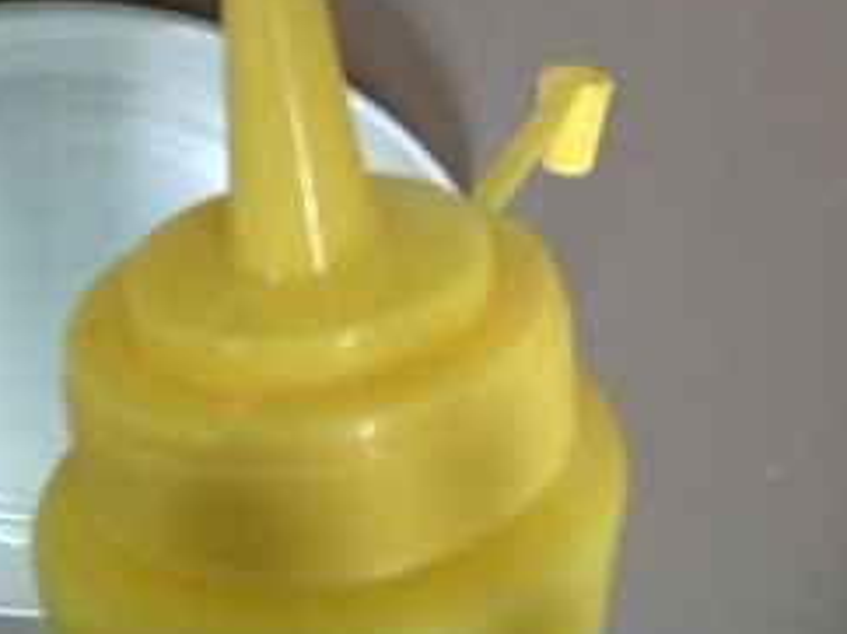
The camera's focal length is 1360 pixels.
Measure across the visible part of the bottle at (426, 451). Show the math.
True span: about 4.2 cm
Edge pixels: (63, 388), (625, 486)
Apparent span = sqrt((625 - 63)^2 + (486 - 388)^2) = 570 px
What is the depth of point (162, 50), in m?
0.292
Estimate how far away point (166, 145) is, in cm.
31.5
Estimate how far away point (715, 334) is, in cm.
39.7
